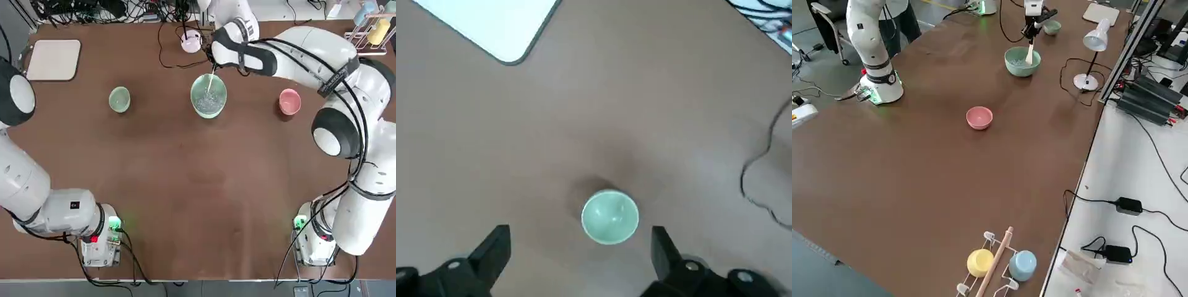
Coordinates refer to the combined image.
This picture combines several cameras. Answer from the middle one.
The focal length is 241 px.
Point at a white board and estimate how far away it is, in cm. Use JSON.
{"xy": [496, 22], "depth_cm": 46.6}
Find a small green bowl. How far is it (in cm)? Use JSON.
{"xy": [611, 217], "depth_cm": 53.9}
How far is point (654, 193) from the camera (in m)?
0.550
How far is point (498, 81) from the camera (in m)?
0.494
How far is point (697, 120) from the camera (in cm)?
51.8
